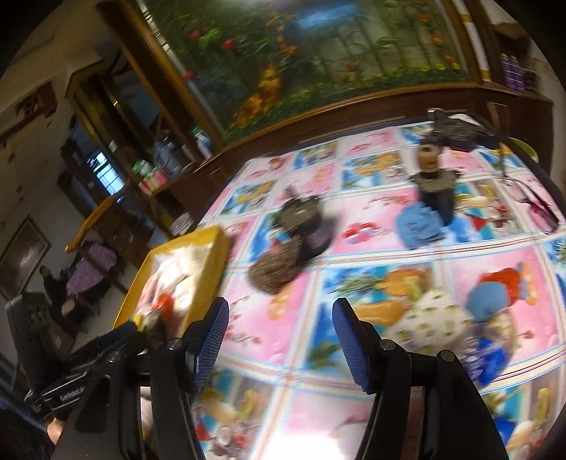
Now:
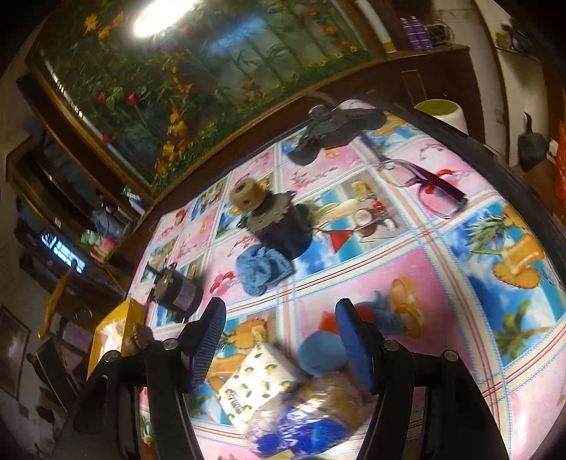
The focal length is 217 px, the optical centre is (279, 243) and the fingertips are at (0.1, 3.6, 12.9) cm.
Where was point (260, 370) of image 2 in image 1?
[442, 310]
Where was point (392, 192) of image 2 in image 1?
[512, 202]
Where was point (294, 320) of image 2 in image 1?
[450, 275]
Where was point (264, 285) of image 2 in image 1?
[424, 239]
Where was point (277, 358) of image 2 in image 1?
[456, 300]
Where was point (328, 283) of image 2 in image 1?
[476, 253]
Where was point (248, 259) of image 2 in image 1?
[421, 212]
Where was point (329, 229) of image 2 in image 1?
[469, 213]
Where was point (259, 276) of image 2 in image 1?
[427, 230]
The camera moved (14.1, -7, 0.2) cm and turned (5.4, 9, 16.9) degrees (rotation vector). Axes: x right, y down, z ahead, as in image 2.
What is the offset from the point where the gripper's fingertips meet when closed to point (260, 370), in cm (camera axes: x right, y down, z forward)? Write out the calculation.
In image 1: (442, 310)
Lens distortion: too large to triangulate
Depth ≈ 15.0 cm
Right of the camera ≈ -1.5 cm
Down from the camera ≈ 10.0 cm
From the fingertips = (right, down, depth) - fingertips = (-1.5, 10.0, 15.0) - (0.1, 3.6, 12.9) = (-1.6, 6.4, 2.1) cm
Between the fingers? no
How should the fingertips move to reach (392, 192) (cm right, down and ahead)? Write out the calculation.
In image 1: (512, 202)
Lens distortion: too large to triangulate
Depth ≈ 21.6 cm
Right of the camera ≈ 12.7 cm
Down from the camera ≈ -5.8 cm
From the fingertips = (right, down, depth) - fingertips = (12.7, -5.8, 21.6) - (0.1, 3.6, 12.9) = (12.6, -9.4, 8.7) cm
Between the fingers? no
